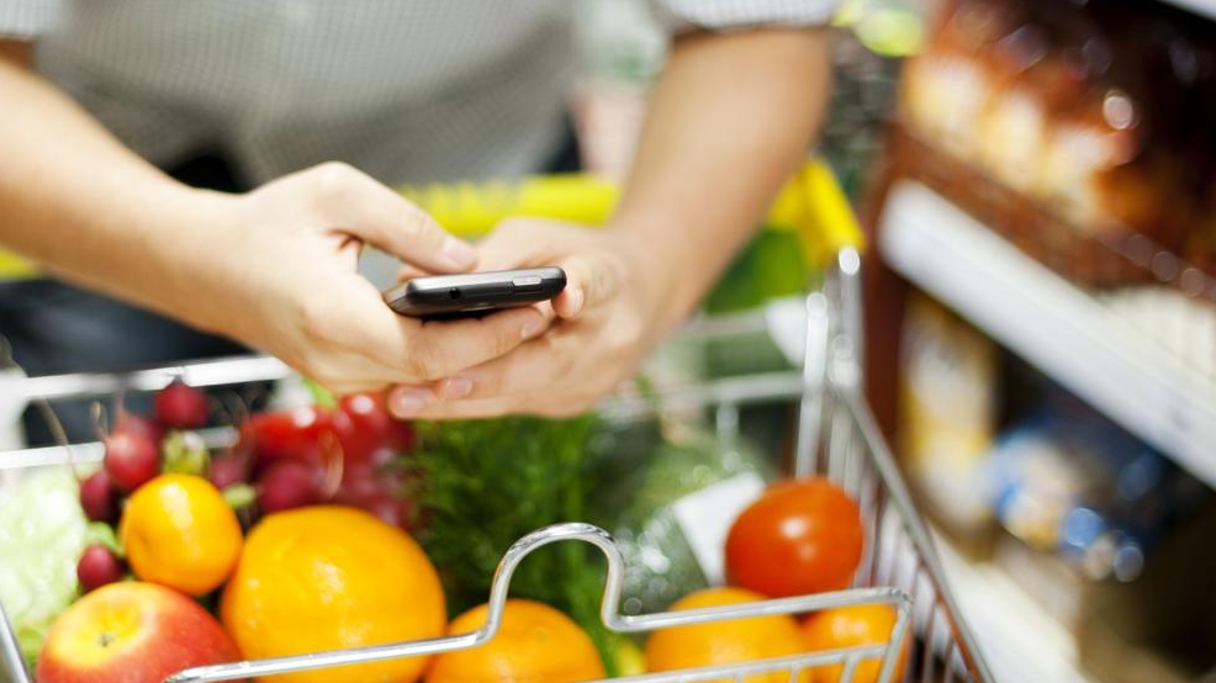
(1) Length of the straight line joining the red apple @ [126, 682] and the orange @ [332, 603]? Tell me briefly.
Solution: Close to 3.5 inches.
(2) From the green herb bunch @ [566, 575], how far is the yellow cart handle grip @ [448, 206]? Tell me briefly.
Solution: approx 9.1 inches
